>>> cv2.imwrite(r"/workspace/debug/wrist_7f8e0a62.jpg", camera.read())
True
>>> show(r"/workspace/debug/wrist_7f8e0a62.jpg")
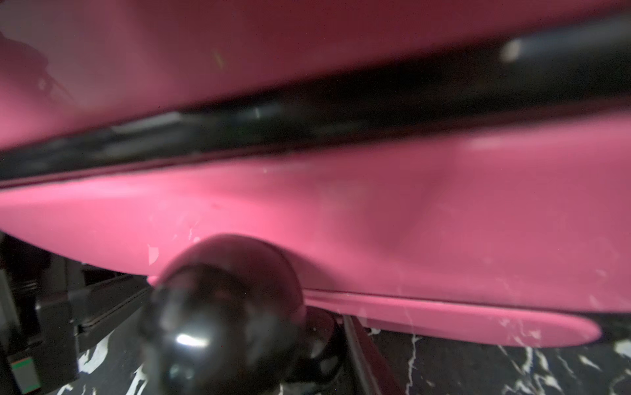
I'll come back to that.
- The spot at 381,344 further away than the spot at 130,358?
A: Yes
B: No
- B
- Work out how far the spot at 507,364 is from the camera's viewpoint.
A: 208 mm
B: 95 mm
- B
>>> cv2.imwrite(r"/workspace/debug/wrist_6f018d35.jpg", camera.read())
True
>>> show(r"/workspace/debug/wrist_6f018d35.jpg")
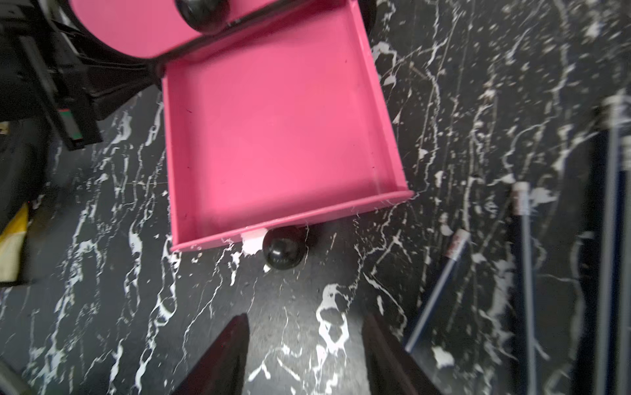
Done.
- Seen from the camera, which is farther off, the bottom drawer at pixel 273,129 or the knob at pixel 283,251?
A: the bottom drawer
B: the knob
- A
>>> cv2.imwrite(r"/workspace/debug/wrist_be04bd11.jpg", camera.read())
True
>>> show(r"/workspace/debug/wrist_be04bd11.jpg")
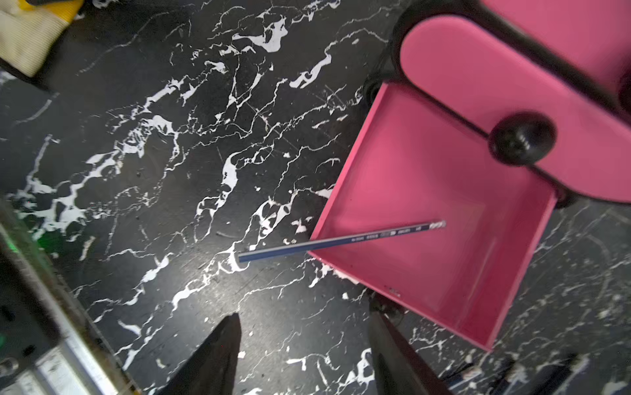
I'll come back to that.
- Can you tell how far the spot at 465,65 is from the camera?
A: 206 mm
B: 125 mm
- B
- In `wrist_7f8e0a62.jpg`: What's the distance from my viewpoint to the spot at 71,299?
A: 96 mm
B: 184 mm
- A
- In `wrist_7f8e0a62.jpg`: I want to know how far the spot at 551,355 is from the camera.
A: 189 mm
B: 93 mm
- B
